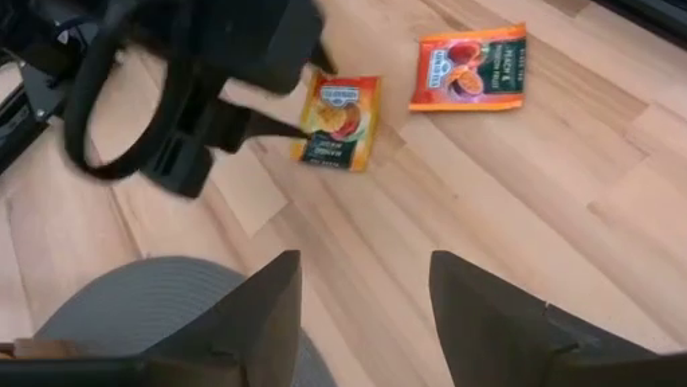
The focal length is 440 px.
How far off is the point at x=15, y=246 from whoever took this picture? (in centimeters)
Looks like 45.0 centimeters.
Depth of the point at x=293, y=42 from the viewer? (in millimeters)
Roughly 191 millimeters.
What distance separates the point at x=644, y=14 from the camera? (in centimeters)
It's roughly 27.3 centimeters from the lens.
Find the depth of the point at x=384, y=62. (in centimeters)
It's 34.6 centimeters away.
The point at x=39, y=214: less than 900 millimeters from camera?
yes
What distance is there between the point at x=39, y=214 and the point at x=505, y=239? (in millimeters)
About 463 millimeters.
